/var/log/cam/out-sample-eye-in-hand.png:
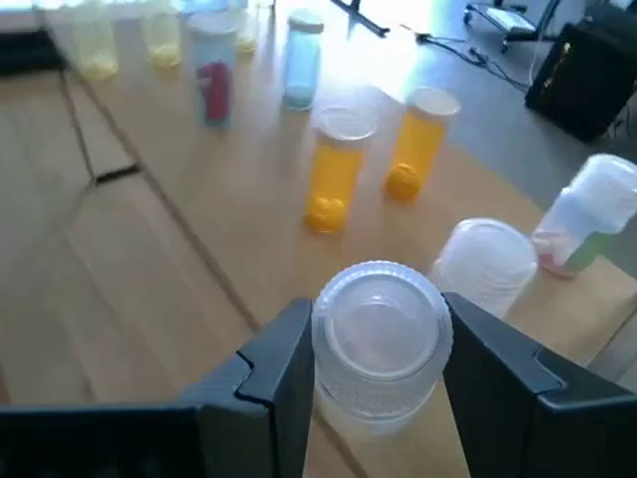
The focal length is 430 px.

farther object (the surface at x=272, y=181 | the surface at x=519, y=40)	The surface at x=519, y=40
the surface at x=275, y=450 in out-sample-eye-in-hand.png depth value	0.063 metres
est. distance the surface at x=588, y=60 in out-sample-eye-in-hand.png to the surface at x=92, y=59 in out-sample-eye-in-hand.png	2.519 metres
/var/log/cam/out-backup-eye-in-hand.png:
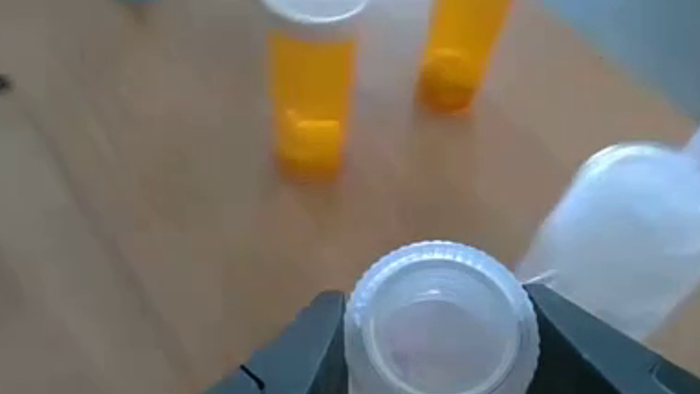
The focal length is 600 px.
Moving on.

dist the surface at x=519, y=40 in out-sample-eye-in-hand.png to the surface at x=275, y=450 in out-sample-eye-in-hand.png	3.435 metres
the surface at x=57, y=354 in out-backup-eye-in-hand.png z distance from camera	0.290 metres
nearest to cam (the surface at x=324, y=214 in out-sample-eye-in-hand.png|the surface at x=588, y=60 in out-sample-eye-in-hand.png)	The surface at x=324, y=214 in out-sample-eye-in-hand.png
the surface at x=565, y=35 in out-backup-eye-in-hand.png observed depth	0.236 metres
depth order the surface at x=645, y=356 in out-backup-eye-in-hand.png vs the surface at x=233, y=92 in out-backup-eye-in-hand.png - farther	The surface at x=233, y=92 in out-backup-eye-in-hand.png
